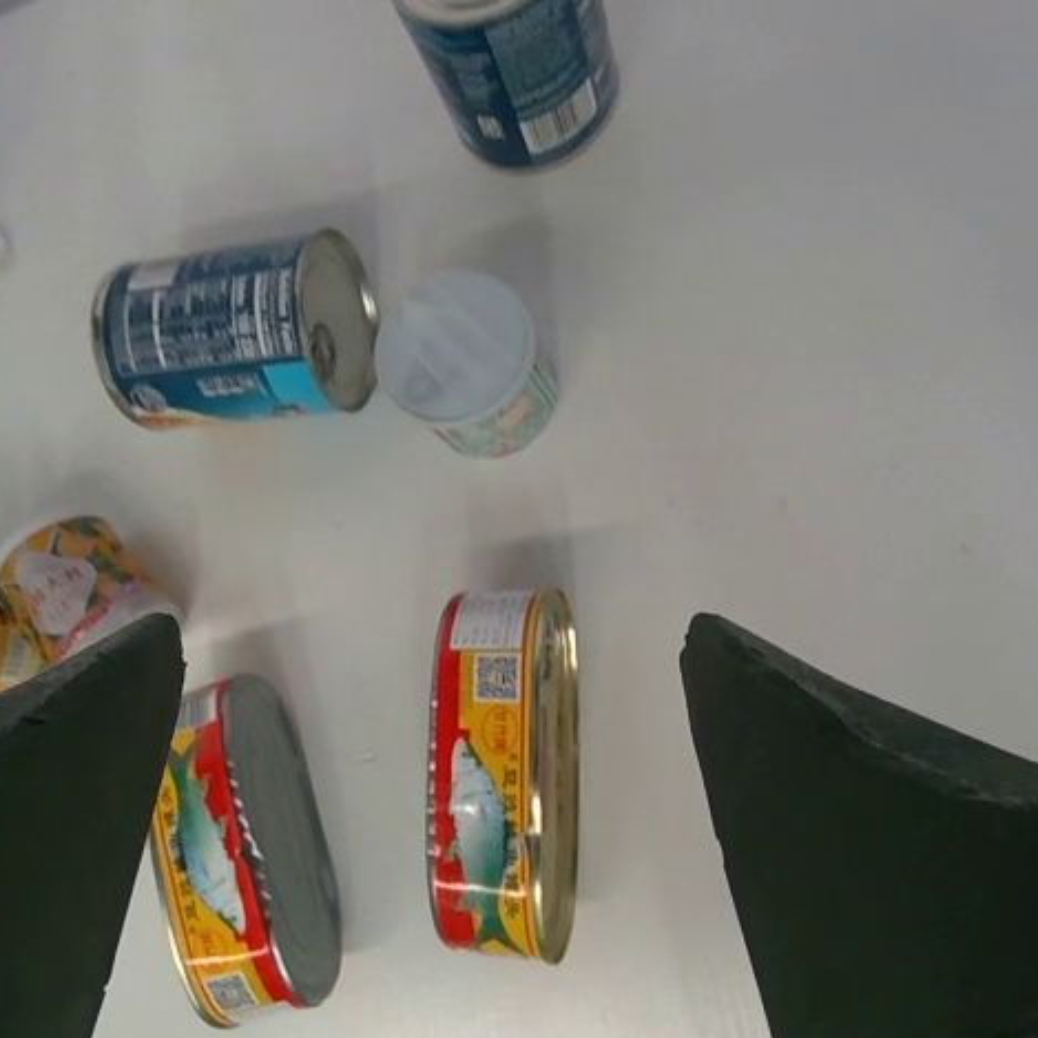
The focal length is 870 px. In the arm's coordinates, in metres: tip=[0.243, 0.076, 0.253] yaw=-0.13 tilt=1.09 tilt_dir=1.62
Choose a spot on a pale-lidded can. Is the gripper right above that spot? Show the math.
Pale-lidded can: at (67, 574)
Going straight down, the gripper lands at: (609, 658)
Error right in the picture ≈ -0.249 m
Error up in the picture ≈ 0.040 m
Picture right, in the arm's axes = (cos(yaw), sin(yaw)) = (cos(-0.13), sin(-0.13)) = (0.992, -0.130)
Picture up, in the arm's axes = (-sin(yaw), cos(yaw)) = (0.130, 0.992)
Move = error right × picture right + error up × picture up = -0.249 × (0.992, -0.130) + 0.040 × (0.130, 0.992) = (-0.242, 0.072) m
Target = tip + move = (0.243, 0.076) + (-0.242, 0.072) = (0.001, 0.148) m
Length of the move = √((-0.242)² + 0.072²) = 0.252 m
Lined up (within 0.02 m)? 0.252 ≥ 0.02, so no
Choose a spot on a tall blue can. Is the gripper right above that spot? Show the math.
Tall blue can: at (525, 71)
Going straight down, the gripper lands at: (609, 658)
Error right in the picture ≈ -0.019 m
Error up in the picture ≈ 0.244 m
Picture right, in the arm's axes = (cos(yaw), sin(yaw)) = (cos(-0.13), sin(-0.13)) = (0.992, -0.130)
Picture up, in the arm's axes = (-sin(yaw), cos(yaw)) = (0.130, 0.992)
Move = error right × picture right + error up × picture up = -0.019 × (0.992, -0.130) + 0.244 × (0.130, 0.992) = (0.013, 0.245) m
Target = tip + move = (0.243, 0.076) + (0.013, 0.245) = (0.256, 0.321) m
Length of the move = √(0.013² + 0.245²) = 0.245 m
Lined up (within 0.02 m)? 0.245 ≥ 0.02, so no
